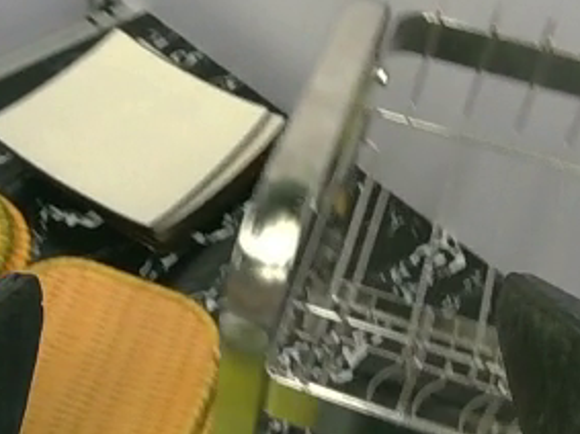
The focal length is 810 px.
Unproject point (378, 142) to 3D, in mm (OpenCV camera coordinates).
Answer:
(92, -79, 843)

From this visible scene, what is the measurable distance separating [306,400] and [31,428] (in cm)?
39.8

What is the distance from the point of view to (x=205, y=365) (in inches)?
26.36

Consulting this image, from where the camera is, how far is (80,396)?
65.1 cm

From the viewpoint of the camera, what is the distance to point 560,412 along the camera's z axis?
0.119 metres

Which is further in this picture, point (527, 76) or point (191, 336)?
point (191, 336)

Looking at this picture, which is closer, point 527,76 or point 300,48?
point 527,76

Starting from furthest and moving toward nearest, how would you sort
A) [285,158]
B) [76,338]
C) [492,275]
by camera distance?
1. [492,275]
2. [76,338]
3. [285,158]

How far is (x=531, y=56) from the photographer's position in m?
0.454

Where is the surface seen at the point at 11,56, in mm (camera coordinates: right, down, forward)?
(-339, -196, 962)

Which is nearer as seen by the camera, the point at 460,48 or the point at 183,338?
the point at 460,48

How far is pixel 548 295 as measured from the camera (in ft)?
0.418

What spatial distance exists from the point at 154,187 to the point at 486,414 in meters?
0.365

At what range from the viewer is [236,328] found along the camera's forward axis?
0.287 metres

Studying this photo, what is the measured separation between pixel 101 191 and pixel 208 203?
10.6 centimetres

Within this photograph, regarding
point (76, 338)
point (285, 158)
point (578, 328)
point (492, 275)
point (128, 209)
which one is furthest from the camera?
point (492, 275)

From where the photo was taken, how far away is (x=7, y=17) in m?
0.984

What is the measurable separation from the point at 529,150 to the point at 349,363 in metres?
0.246

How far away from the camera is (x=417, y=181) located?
832mm

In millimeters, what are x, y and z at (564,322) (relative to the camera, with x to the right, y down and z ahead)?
(39, 15, 117)

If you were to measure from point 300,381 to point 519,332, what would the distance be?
0.554 feet

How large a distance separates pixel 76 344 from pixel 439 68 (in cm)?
40.1

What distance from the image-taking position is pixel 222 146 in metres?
0.815
